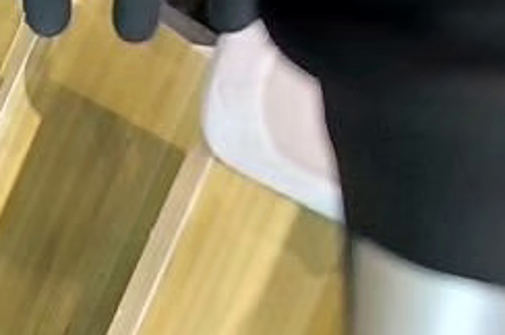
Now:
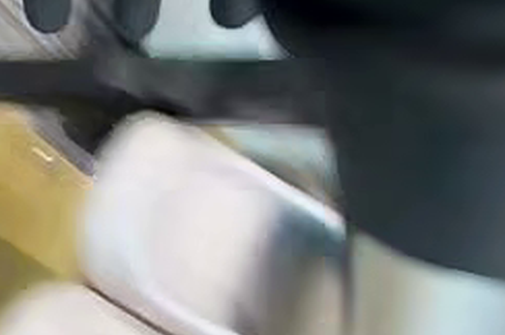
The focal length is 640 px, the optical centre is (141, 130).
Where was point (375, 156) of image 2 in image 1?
on the gripper
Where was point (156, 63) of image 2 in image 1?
out of view
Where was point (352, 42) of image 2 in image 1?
on the gripper
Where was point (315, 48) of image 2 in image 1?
on the gripper
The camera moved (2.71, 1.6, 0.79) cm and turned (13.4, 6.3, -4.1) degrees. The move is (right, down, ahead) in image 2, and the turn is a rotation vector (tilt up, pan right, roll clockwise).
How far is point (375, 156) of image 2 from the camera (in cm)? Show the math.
In image 1: it moves with the camera, so can't triangulate
Estimated depth: about 6.9 cm
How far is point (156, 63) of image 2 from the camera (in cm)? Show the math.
In image 1: out of view, so can't triangulate
Estimated depth: about 24.3 cm
